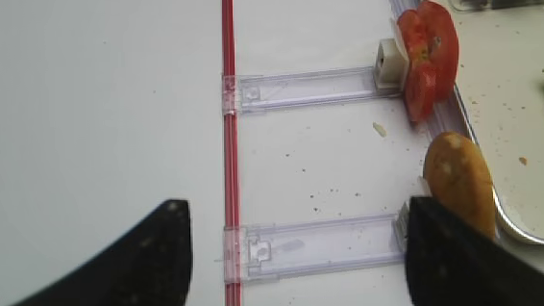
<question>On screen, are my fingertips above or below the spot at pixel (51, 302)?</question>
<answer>In the picture, the fingertips are above the spot at pixel (51, 302).</answer>
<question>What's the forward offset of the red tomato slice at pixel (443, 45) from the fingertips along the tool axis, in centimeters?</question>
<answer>The red tomato slice at pixel (443, 45) lies ahead of the gripper tips, along the gripper axis, by 24.0 cm.</answer>
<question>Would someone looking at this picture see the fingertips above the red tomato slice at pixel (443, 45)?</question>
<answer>No.</answer>
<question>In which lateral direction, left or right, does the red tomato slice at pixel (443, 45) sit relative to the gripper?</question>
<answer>In this image, the red tomato slice at pixel (443, 45) sits on the gripper's right.</answer>
